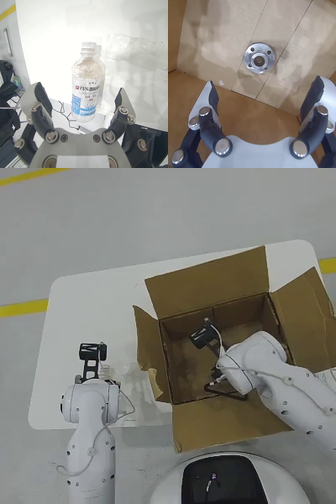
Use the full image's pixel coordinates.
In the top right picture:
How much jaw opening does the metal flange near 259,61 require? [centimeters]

Roughly 5.4 cm.

